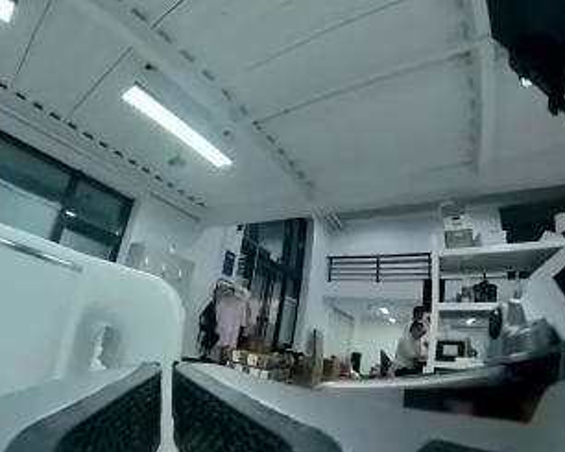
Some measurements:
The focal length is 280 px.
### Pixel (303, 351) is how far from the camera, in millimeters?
approx. 6898 mm

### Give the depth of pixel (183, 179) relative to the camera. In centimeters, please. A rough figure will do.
approx. 375 cm

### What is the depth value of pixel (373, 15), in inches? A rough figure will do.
approx. 64 in

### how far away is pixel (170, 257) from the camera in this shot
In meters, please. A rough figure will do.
approx. 3.35 m

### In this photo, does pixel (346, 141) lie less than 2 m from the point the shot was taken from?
no

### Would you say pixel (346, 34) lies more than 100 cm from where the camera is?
yes

